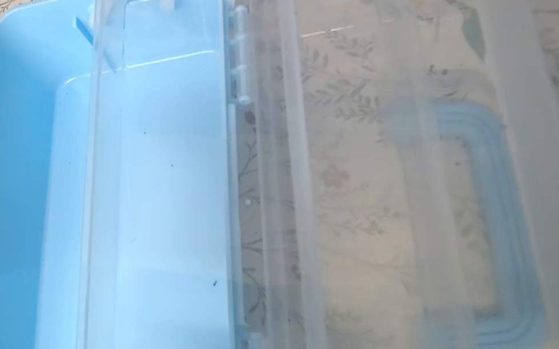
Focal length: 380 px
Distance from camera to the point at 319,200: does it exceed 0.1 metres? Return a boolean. True
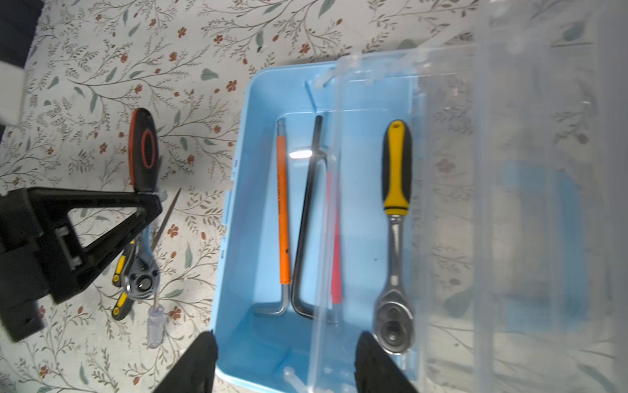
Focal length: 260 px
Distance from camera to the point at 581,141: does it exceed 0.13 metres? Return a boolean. True
